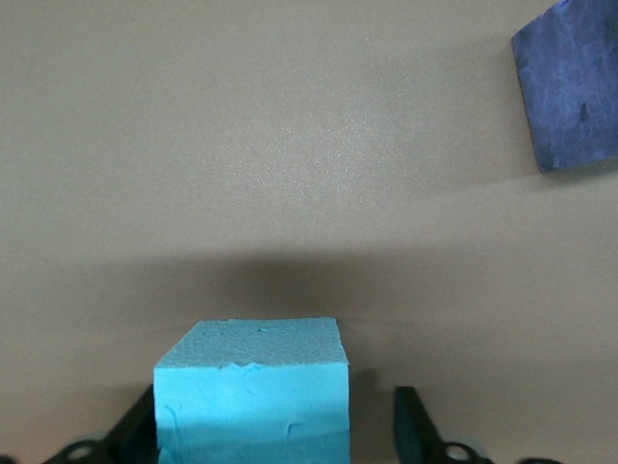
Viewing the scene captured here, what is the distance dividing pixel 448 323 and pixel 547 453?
0.251 feet

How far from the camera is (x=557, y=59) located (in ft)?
0.499

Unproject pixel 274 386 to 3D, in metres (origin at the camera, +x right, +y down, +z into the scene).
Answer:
(-0.010, 0.045, 0.118)

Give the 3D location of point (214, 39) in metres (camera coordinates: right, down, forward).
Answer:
(-0.039, -0.080, 0.171)

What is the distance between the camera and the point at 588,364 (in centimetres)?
18.0

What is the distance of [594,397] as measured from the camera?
18.0cm

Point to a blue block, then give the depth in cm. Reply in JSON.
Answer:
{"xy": [251, 402], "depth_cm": 11.7}

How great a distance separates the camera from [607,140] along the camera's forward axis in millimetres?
138

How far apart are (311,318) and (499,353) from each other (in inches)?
3.35

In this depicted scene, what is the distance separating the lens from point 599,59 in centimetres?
13.4

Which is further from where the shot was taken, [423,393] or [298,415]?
[423,393]

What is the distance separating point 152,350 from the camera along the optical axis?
174 mm

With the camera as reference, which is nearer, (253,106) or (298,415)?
(298,415)

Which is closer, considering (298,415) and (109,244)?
(298,415)

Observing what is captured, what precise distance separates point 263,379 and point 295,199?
81 mm

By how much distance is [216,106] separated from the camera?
0.564 feet

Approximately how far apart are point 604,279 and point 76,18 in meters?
0.251

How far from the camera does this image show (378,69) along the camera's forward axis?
173mm
